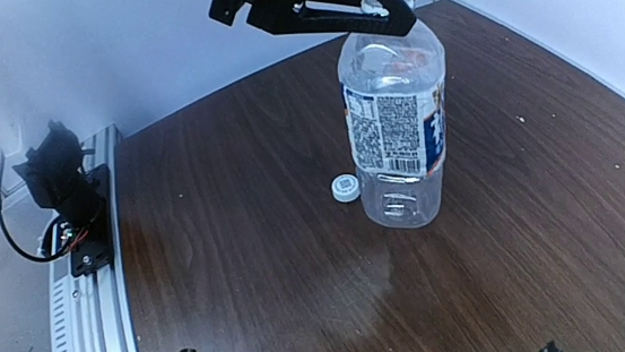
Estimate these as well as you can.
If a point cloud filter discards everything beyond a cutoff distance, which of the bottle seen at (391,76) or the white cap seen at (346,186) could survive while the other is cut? The bottle
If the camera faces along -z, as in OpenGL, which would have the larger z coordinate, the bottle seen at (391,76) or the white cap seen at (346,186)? The bottle
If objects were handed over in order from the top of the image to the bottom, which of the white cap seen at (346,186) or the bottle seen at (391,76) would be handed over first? The bottle
